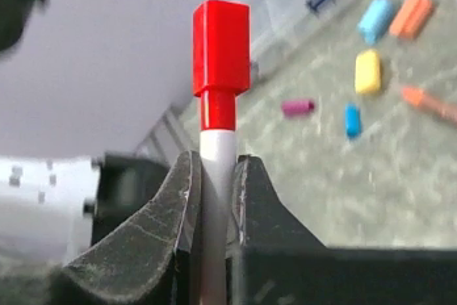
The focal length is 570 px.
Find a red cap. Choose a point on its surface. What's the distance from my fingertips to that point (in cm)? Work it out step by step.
Where the fingertips would meet: at (228, 167), depth ≈ 14.9 cm
Red cap: at (222, 62), depth ≈ 14.3 cm
Ahead = object depth - fingertip depth = 14.3 - 14.9 = -0.6 cm
Right of the fingertips ≈ -0.1 cm
Down from the fingertips ≈ -2.7 cm
Distance = √(ahead² + right² + down²) = √((-0.6)² + (-0.1)² + (-2.7)²) = 2.8 cm
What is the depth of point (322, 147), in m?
0.541
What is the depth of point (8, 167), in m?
0.464
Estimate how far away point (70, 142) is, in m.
0.772
